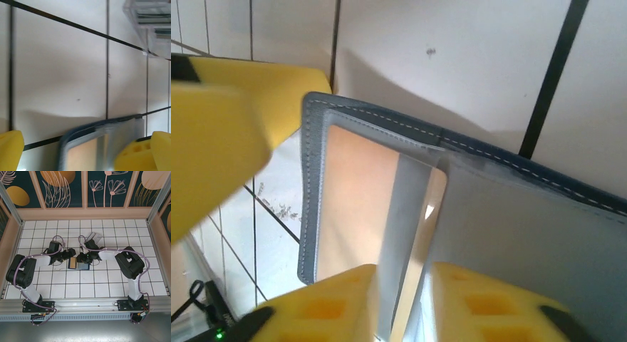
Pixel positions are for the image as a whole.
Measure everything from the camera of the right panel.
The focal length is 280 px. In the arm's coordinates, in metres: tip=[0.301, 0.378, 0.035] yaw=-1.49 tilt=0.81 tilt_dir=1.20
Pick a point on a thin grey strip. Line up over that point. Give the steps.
Thin grey strip: at (402, 235)
Going straight down, the gripper lands at: (428, 264)
Error right in the picture ~ -0.010 m
Error up in the picture ~ 0.009 m
Picture right, in the arm's axes = (cos(yaw), sin(yaw)) = (cos(-1.49), sin(-1.49)) = (0.081, -0.997)
Picture up, in the arm's axes = (-sin(yaw), cos(yaw)) = (0.997, 0.081)
Move = error right * picture right + error up * picture up = -0.010 * (0.081, -0.997) + 0.009 * (0.997, 0.081) = (0.008, 0.011) m
Target = tip + move = (0.301, 0.378) + (0.008, 0.011) = (0.309, 0.389) m
Length of the move = sqrt(0.008**2 + 0.011**2) = 0.014 m
Lined up before the move (within 0.02 m)? 0.014 < 0.02, so yes
